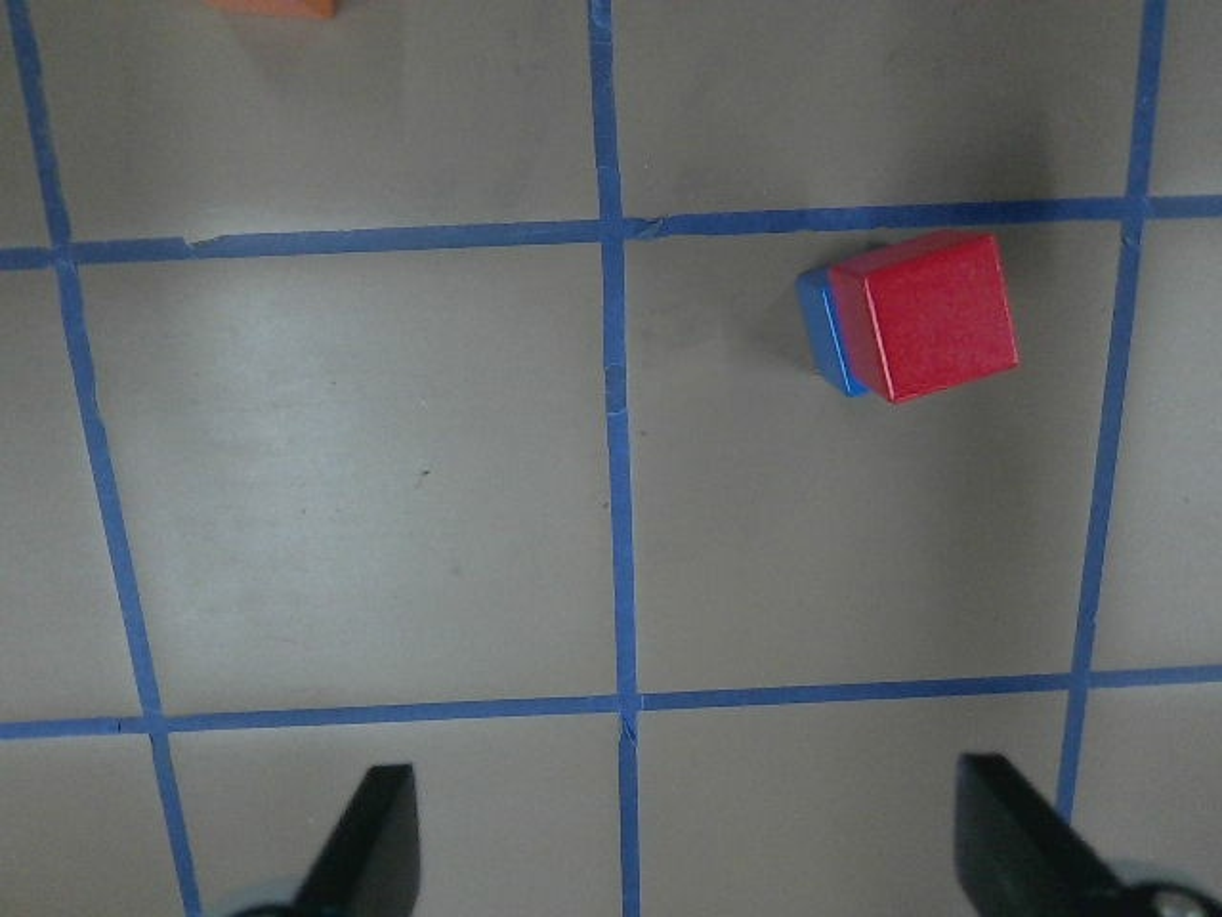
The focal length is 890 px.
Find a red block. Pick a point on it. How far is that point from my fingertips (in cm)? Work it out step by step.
Where the fingertips would meet: pixel (680, 778), depth ≈ 16.0 cm
Red block: pixel (923, 306), depth ≈ 32.7 cm
Forward = object depth − fingertip depth = 32.7 − 16.0 = 16.7 cm
Right of the fingertips ≈ 10.2 cm
Down from the fingertips ≈ -11.4 cm
Total distance = √(forward² + right² + down²) = √(16.7² + 10.2² + (-11.4)²) = 22.6 cm
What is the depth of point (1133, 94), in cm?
38.9
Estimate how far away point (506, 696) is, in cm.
46.3
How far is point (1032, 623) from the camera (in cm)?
45.9
